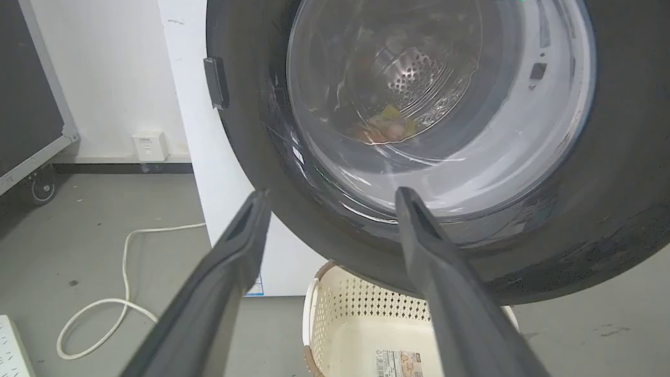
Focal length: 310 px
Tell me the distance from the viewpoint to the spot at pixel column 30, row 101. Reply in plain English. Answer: The camera is separated from the spot at pixel column 30, row 101 by 0.837 m.
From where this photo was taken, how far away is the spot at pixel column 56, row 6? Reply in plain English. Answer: The spot at pixel column 56, row 6 is at a depth of 0.812 m.
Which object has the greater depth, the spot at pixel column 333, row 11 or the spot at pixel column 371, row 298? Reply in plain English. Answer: Of the spot at pixel column 333, row 11 and the spot at pixel column 371, row 298, the one with the larger depth is the spot at pixel column 371, row 298.
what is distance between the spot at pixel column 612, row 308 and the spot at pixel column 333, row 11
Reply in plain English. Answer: The 3D distance between the spot at pixel column 612, row 308 and the spot at pixel column 333, row 11 comes to 0.825 m.
